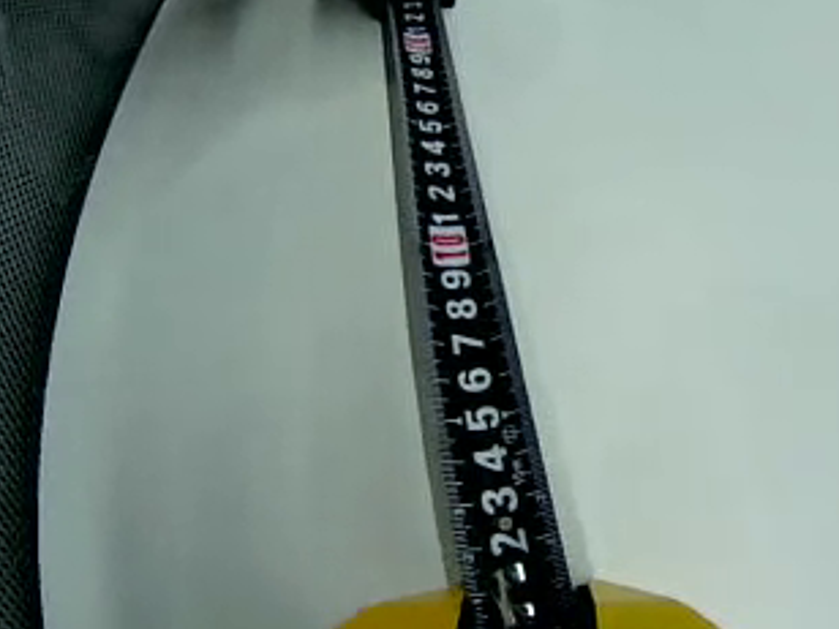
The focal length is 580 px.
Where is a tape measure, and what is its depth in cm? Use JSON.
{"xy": [483, 453], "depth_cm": 12.9}
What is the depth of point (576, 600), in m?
0.110
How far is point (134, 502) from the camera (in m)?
0.137
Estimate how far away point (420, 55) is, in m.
0.199
